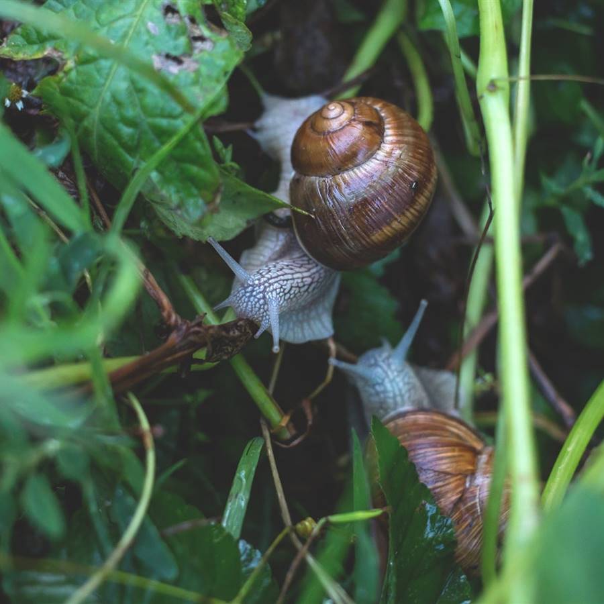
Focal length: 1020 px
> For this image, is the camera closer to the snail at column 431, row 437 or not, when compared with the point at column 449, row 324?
Yes
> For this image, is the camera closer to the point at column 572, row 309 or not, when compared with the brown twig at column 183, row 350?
No
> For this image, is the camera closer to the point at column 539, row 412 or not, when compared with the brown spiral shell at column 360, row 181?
No
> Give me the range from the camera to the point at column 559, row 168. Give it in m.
It's about 0.285 meters away.
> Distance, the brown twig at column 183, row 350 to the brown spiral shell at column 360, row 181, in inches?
About 2.2 inches, straight-line.
